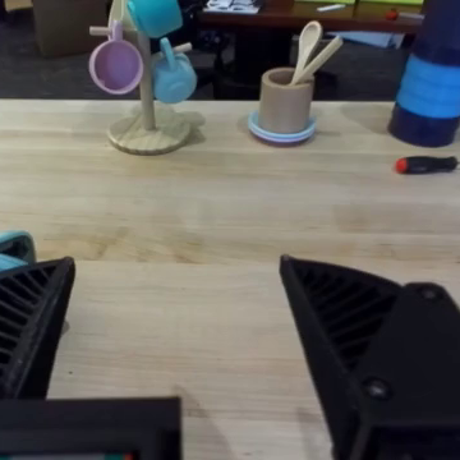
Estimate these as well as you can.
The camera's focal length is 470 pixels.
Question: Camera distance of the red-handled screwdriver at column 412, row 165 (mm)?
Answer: Roughly 490 mm.

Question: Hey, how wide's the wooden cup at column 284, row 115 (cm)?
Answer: Best guess: 5.6 cm.

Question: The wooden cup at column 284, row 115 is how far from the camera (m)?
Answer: It's 0.524 m away.

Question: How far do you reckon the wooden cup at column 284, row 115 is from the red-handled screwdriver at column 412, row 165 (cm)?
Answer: They're about 14.4 cm apart.

